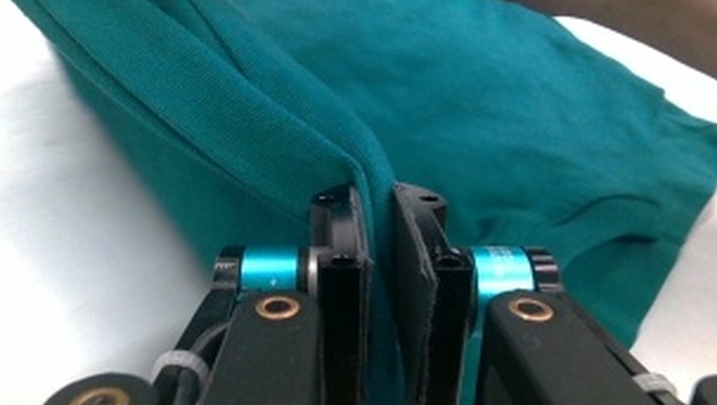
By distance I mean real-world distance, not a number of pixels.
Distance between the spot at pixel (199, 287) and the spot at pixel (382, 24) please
0.181 m
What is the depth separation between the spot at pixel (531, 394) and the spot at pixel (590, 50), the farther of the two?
0.268 m
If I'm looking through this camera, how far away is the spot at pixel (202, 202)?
0.166 m
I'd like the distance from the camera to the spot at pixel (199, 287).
0.156 m
